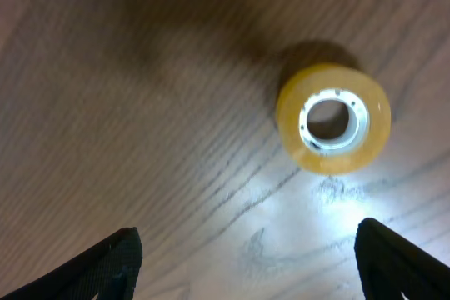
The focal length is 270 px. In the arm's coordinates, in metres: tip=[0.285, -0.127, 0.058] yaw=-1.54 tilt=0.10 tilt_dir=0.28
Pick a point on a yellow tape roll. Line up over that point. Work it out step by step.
Yellow tape roll: pixel (325, 82)
Where the gripper would land: (244, 168)
Error right in the picture ≈ 0.038 m
Error up in the picture ≈ 0.052 m
Picture right, in the arm's axes = (cos(yaw), sin(yaw)) = (cos(-1.54), sin(-1.54)) = (0.031, -1.000)
Picture up, in the arm's axes = (-sin(yaw), cos(yaw)) = (1.000, 0.031)
Move = error right × picture right + error up × picture up = 0.038 × (0.031, -1.000) + 0.052 × (1.000, 0.031) = (0.053, -0.036) m
Target = tip + move = (0.285, -0.127) + (0.053, -0.036) = (0.338, -0.163) m
Length of the move = √(0.053² + (-0.036)²) = 0.064 m
Lined up to begin with (within 0.02 m)? 0.064 ≥ 0.02, so no
